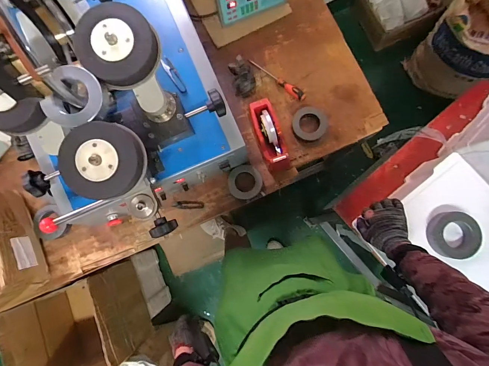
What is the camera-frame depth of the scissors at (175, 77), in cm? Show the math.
Opposite edges: (161, 57), (186, 92)
True size across the line of sight ~ 10.5 cm
Apparent size = sqrt((186 - 161)**2 + (92 - 57)**2) = 43 px
Focal length ~ 290 px
Depth = focal length * true size / apparent size = 290 * 10.5 / 43 = 70.8 cm
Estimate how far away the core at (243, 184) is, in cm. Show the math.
Opposite edges: (245, 164), (245, 200)
True size across the line of sight ~ 10.9 cm
Apparent size = 200 - 164 = 36 px
Depth = focal length * true size / apparent size = 290 * 10.9 / 36 = 87.8 cm
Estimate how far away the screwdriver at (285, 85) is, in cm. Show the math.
Opposite edges: (247, 60), (304, 97)
True size across the line of sight ~ 21.5 cm
Apparent size = sqrt((304 - 247)**2 + (97 - 60)**2) = 68 px
Depth = focal length * true size / apparent size = 290 * 21.5 / 68 = 91.7 cm
